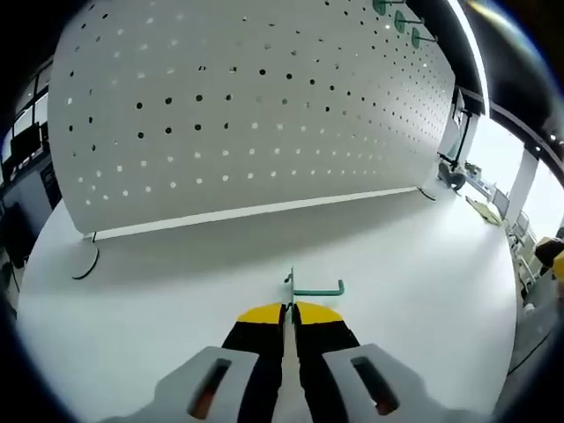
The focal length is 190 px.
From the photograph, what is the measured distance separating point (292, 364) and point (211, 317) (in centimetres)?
6.5

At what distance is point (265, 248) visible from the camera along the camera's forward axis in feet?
0.574

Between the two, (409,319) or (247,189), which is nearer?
(409,319)

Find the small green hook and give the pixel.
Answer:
[319,293]

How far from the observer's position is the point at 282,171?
20.0 centimetres

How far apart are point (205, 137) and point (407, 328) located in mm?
245

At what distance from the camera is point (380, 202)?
302 mm

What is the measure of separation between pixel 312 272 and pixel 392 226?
16.2cm

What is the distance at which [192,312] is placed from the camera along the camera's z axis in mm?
110

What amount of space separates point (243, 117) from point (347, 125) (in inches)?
4.95

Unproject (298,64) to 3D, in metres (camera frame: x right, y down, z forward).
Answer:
(0.011, -0.139, 0.130)

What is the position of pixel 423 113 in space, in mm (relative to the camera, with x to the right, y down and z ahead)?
(267, -199, 247)

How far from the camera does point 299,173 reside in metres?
0.211

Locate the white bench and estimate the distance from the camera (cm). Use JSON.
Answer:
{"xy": [176, 291], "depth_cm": 11.9}

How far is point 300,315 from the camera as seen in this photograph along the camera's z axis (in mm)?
84

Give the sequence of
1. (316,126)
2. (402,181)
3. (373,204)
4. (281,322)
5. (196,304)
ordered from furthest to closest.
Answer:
(402,181) → (373,204) → (316,126) → (196,304) → (281,322)

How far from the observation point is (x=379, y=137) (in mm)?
233

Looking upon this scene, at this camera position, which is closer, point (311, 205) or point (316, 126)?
point (316, 126)

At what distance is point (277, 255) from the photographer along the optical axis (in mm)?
171
